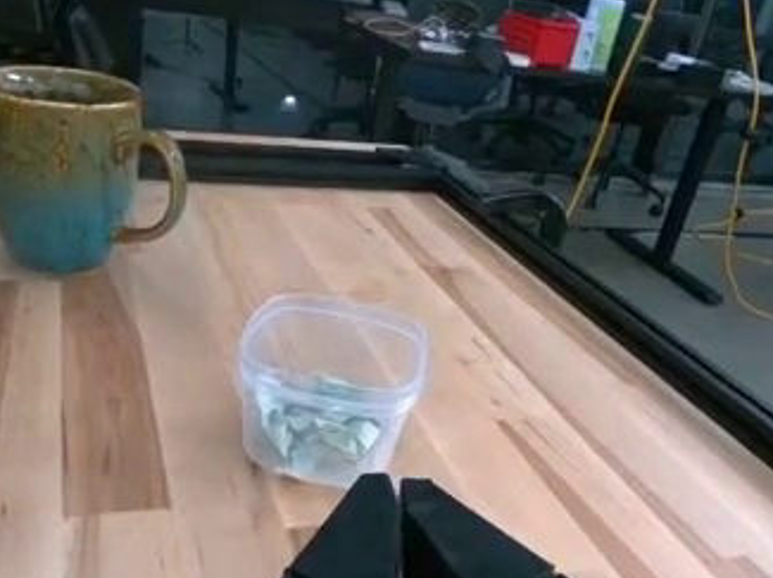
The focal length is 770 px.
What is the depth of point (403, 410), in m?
0.331
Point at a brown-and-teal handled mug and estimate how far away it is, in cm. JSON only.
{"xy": [58, 117], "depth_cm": 43.1}
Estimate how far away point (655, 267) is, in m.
3.234
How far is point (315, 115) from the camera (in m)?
3.501
